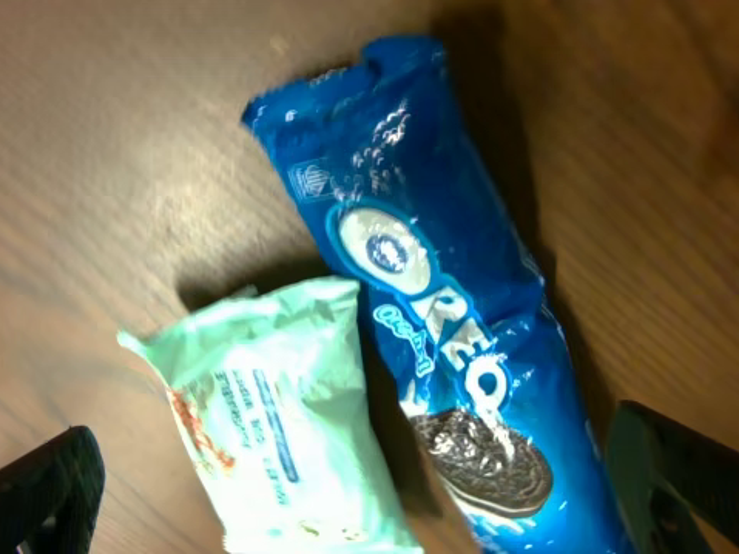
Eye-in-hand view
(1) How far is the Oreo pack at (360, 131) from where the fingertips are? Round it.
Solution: About 7 centimetres.
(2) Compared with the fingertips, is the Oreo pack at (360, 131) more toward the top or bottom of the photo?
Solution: Top.
